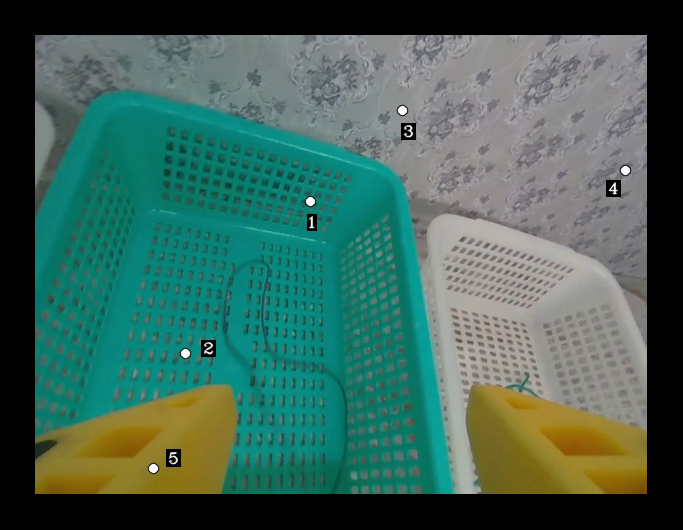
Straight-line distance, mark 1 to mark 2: 18.0 cm.
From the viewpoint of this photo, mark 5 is 5.8 cm away.
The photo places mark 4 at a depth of 42.7 cm.
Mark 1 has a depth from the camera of 37.5 cm.
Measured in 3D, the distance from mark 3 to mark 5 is 33.0 cm.
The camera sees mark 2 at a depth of 30.7 cm.
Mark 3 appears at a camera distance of 33.0 cm.
